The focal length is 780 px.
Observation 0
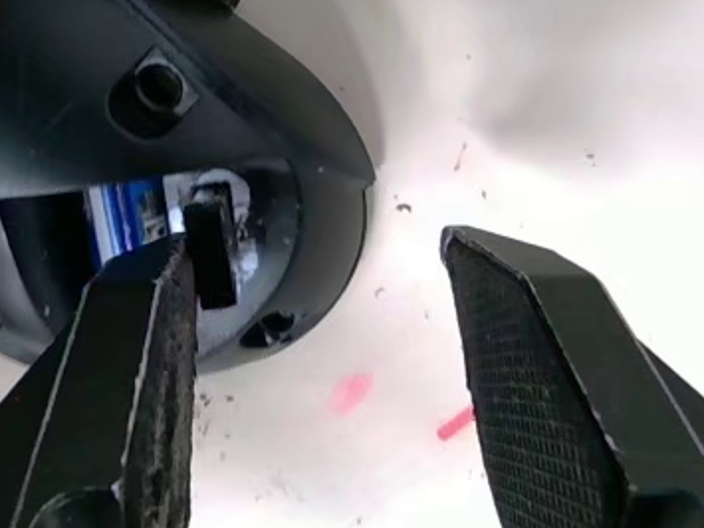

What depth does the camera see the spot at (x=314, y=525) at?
Around 6.0in.
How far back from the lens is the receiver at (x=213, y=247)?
The camera is 4.0in from the receiver at (x=213, y=247).
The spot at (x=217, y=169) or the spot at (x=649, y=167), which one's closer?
The spot at (x=217, y=169), I think.
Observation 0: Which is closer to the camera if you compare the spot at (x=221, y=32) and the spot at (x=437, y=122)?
It's the spot at (x=221, y=32).
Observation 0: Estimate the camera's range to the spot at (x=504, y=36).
The camera is 4.7in from the spot at (x=504, y=36).
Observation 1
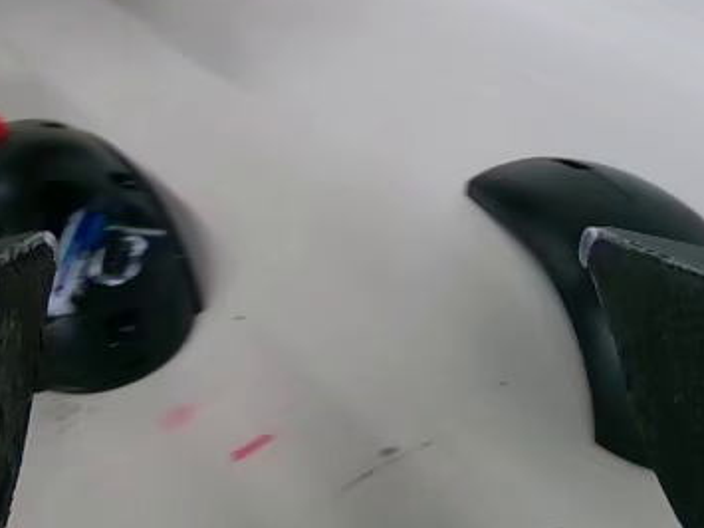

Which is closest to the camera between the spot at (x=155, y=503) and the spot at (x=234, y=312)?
That's the spot at (x=155, y=503).
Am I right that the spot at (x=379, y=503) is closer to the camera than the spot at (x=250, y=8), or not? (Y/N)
Y
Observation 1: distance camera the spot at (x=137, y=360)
That's 7.6in.
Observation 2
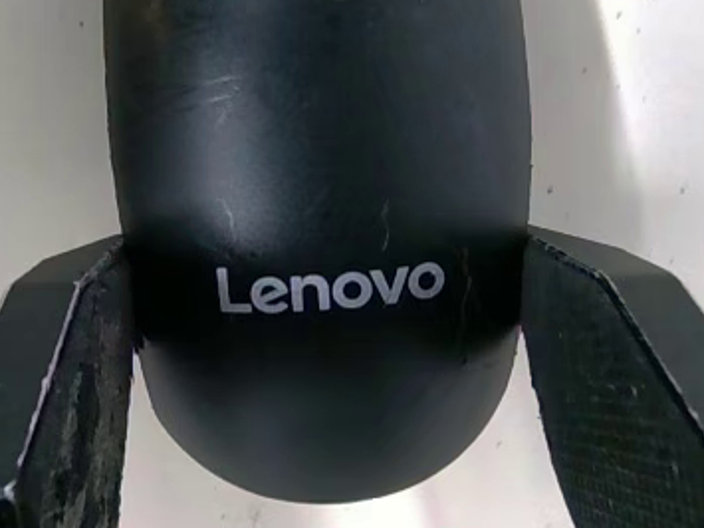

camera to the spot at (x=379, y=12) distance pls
Roughly 3.5in.
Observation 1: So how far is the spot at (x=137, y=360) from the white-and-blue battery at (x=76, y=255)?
roughly 1.2in
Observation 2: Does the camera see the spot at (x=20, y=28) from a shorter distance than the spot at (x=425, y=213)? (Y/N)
N
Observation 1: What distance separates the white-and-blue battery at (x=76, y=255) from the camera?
Maybe 7.6in.
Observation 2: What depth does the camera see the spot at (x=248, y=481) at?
The depth is 3.8in.
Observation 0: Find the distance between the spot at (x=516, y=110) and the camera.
4.8in, roughly.
